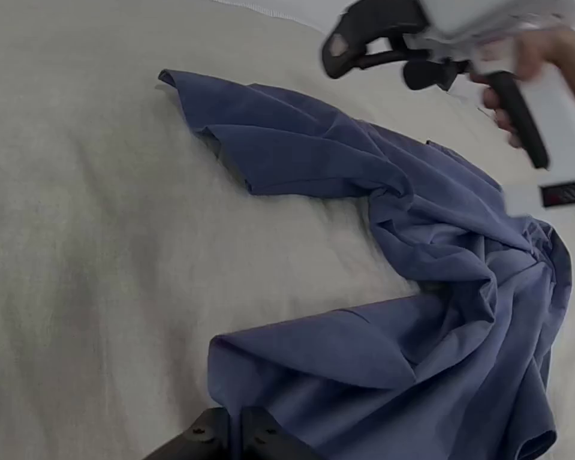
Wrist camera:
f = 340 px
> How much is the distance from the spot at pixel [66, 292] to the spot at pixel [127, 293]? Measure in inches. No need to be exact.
Best guess: 1 in.
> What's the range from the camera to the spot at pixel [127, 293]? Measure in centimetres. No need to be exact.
Maybe 15 cm.
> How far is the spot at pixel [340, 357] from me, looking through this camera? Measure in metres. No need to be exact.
Looks like 0.16 m.
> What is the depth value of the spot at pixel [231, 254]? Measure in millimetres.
It's 191 mm away.
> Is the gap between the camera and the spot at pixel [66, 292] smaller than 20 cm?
yes
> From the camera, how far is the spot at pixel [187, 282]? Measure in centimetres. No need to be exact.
17 cm from the camera.
